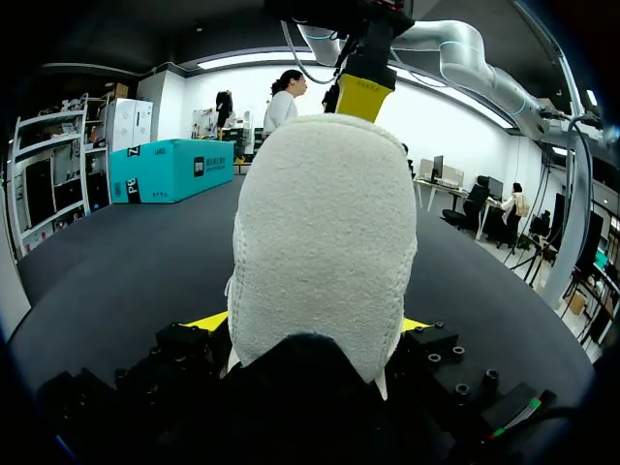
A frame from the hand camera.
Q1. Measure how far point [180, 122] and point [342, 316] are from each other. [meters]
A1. 4.164

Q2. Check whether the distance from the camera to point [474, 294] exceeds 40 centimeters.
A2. nope

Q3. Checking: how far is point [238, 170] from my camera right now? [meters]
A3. 3.024

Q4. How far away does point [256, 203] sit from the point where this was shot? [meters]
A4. 0.060

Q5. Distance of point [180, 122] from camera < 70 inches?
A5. nope

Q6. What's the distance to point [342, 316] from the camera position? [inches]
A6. 2.3

